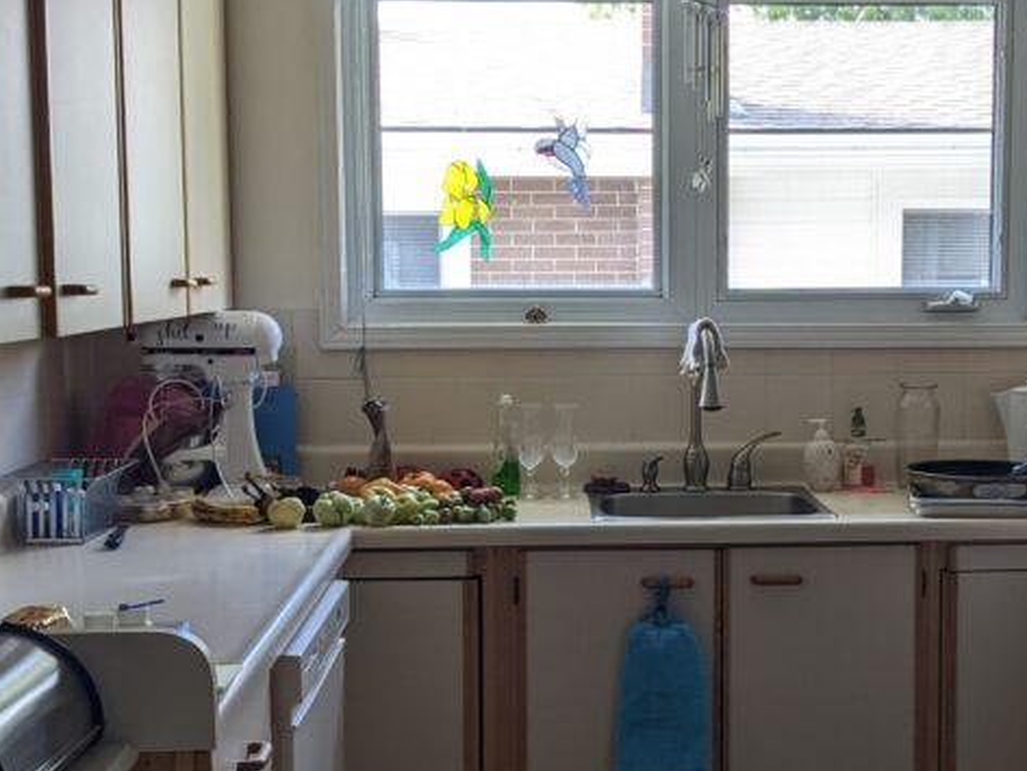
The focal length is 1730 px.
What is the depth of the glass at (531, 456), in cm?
375.5
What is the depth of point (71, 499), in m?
3.219
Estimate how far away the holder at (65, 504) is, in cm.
328.1
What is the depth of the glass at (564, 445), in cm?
387.5
